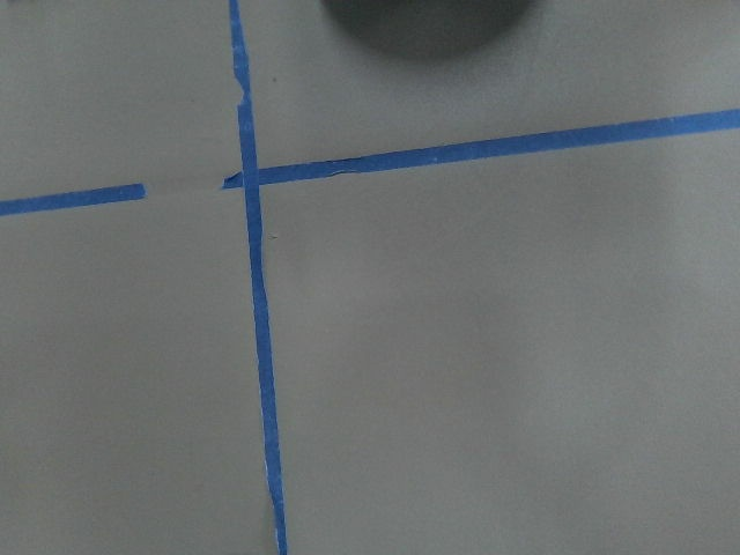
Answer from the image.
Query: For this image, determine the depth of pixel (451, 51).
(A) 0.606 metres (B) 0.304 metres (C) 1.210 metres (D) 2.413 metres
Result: B
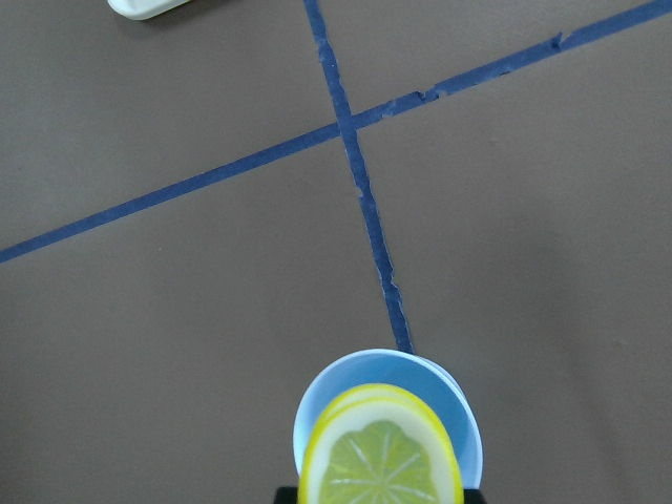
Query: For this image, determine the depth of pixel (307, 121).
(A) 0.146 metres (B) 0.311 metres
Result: B
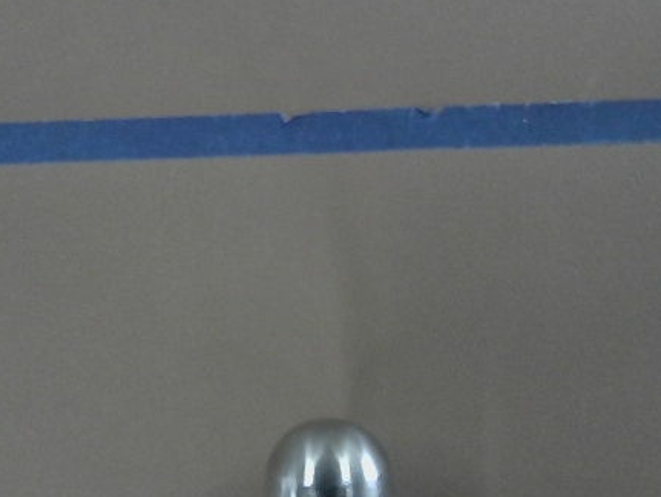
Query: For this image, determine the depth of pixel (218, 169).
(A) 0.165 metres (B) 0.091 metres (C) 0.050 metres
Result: A
